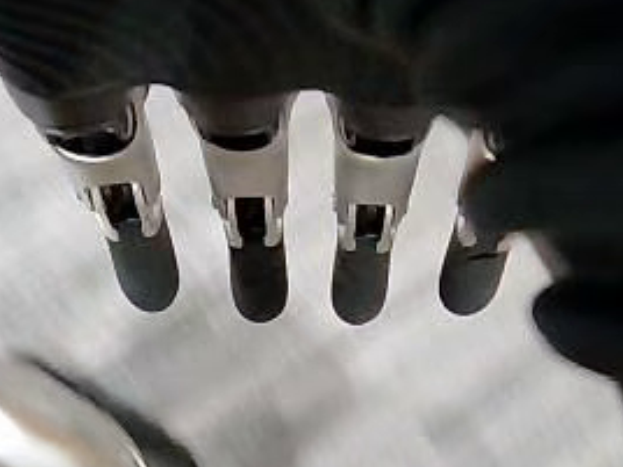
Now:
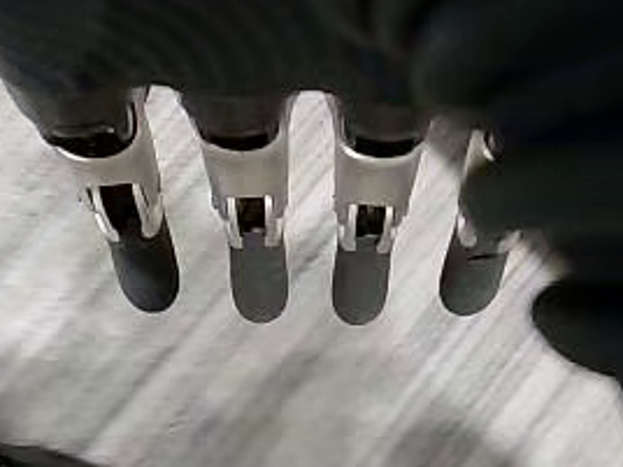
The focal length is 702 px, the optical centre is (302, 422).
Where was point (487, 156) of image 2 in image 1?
on the gripper
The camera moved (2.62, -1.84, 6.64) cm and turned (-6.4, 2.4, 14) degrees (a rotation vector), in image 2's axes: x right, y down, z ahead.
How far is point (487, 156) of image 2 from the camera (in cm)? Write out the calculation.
Same point in image 1: it moves with the camera, so can't triangulate
Depth ≈ 7.1 cm
